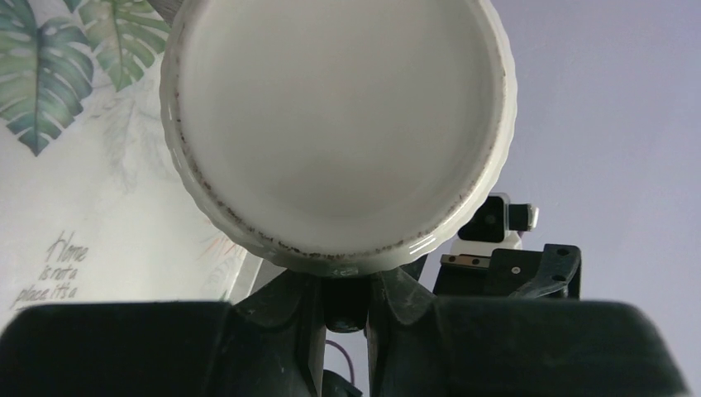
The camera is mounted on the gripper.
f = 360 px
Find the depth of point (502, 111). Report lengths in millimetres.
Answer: 78 mm
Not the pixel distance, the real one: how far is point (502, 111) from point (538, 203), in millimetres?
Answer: 632 mm
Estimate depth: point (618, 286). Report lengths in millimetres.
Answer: 615 mm
